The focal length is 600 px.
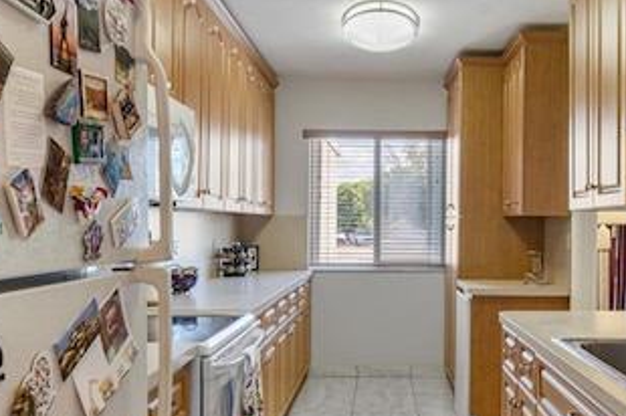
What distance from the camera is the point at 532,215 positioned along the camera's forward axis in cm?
370

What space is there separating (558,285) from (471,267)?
25.9 inches

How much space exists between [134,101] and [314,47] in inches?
132

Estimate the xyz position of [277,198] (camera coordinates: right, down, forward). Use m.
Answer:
(-0.28, -0.07, 5.28)

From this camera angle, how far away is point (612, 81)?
86.1 inches

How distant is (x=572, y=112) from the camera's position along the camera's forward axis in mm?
2622

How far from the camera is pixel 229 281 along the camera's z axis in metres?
4.17

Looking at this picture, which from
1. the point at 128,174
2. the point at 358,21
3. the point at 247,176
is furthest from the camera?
the point at 247,176

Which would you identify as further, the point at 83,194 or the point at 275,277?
the point at 275,277

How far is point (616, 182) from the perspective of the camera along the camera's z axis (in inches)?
83.3

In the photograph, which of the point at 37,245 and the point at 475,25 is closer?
the point at 37,245

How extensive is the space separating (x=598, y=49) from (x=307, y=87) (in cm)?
320

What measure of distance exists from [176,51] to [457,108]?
231 centimetres

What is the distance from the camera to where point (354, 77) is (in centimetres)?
515

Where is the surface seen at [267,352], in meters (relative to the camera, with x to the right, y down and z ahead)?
(-0.23, 0.78, 3.27)

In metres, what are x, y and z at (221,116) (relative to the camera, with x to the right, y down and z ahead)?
(-0.51, -0.52, 3.58)

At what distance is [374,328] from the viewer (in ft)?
16.7

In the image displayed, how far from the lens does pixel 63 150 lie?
35.0 inches

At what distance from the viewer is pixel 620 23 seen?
2.11 metres

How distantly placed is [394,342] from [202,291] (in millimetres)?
2160

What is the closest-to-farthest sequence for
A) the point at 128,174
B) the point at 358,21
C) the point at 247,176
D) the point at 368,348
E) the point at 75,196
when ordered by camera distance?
the point at 75,196 → the point at 128,174 → the point at 358,21 → the point at 247,176 → the point at 368,348

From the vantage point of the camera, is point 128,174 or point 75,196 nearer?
point 75,196

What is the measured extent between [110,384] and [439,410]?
11.5ft
